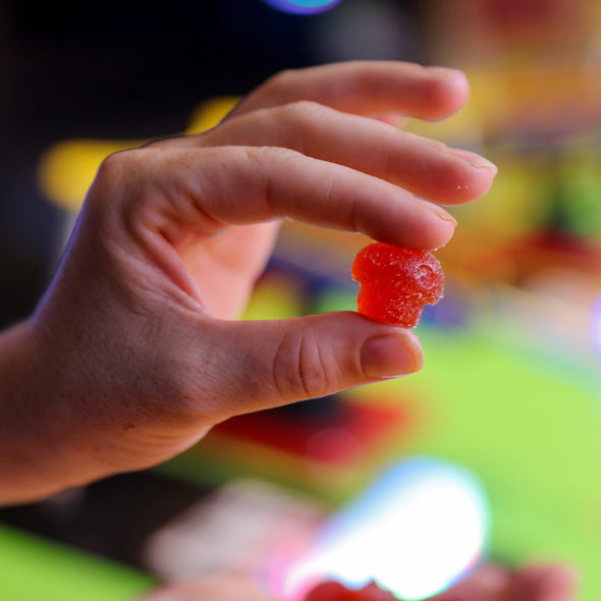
Operator: Quick one: is the red gummy candy seen at (396, 283) under 0.06 meters wide?
Robot: Yes
